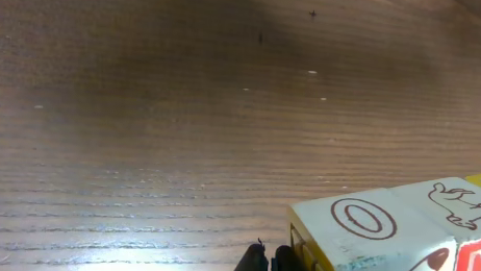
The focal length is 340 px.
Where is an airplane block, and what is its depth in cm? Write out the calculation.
Location: (375, 251)
Opposite edges: (302, 259), (454, 259)
Apparent size = 454 - 302 = 152 px
Actual size: about 3.6 cm
Distance = focal length * actual size / apparent size = 340 * 3.6 / 152 = 8.1 cm
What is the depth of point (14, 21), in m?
0.151
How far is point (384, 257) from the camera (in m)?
0.074
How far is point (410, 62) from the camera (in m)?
0.237
